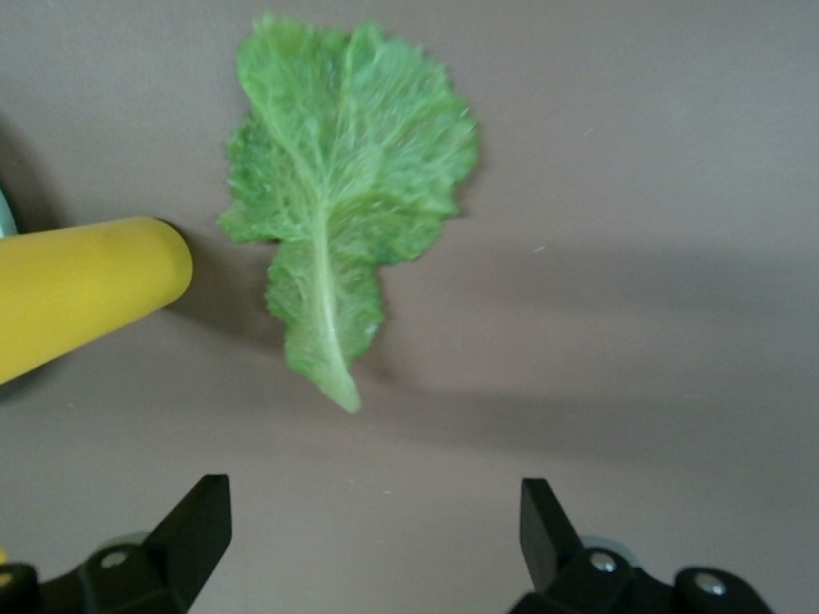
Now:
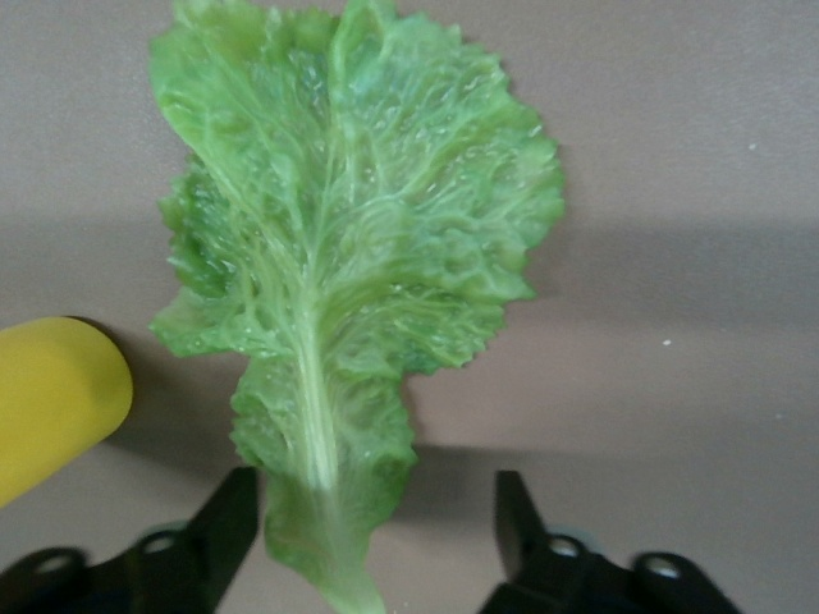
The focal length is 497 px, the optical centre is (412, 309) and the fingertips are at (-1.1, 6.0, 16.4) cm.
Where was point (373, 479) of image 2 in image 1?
[356, 323]
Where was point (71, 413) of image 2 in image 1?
[160, 275]
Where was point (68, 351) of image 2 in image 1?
[160, 236]
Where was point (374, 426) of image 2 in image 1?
[357, 292]
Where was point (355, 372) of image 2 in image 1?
[348, 254]
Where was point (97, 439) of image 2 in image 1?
[171, 299]
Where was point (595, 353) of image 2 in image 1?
[495, 253]
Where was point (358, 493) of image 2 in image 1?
[346, 330]
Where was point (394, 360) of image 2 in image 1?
[372, 252]
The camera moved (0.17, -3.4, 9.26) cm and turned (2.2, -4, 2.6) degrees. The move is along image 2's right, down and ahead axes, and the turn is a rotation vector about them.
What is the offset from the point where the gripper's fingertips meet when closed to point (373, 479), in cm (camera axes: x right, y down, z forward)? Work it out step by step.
Match in image 1: (356, 323)
Lens distortion: small
Without the rotation = (356, 323) rotated by (-2.2, 4, -2.6) degrees = (392, 344)
Disparity in y = 344 - 479 = -135 px
Pixels from centre = 344 - 309 = 35 px
Depth = (focal length * move down - pixels from centre * move ahead) / disparity = (497 * (-3.4) - 35 * 9.26) / (-135) = (-1689.8 - 324.1) / (-135) = -2013.9 / (-135) = 14.9 cm
Right of the camera = (x - centre x) * depth / focal length = (373 - 412) * 14.9 / 497 = -1.2 cm
Down from the camera = (y - centre y) * depth / focal length = (479 - 309) * 14.9 / 497 = 5.1 cm
From the fingertips = (right, down, depth) - fingertips = (-1.2, 5.1, 14.9) - (-1.1, 6.0, 16.4) = (-0.1, -0.9, -1.5) cm
Is that point where the fingertips would close? maybe
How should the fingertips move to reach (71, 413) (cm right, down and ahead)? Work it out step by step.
Match in image 1: (160, 275)
Lens distortion: small
Without the rotation = (160, 275) rotated by (-2.2, 4, -2.6) degrees = (202, 305)
Disparity in x = 202 - 71 = 131 px
Pixels from centre = 202 - 412 = -210 px
Depth = (focal length * move right - pixels from centre * move ahead) / disparity = (497 * 0.17 - (-210) * 9.26) / 131 = (84.49 - (-1944.6)) / 131 = 2029.09 / 131 = 15.5 cm
Right of the camera ~ -10.8 cm
Down from the camera ~ 3.3 cm
From the fingertips = (right, down, depth) - fingertips = (-10.8, 3.3, 15.5) - (-1.1, 6.0, 16.4) = (-9.7, -2.7, -0.9) cm
Is that point where the fingertips would close? no
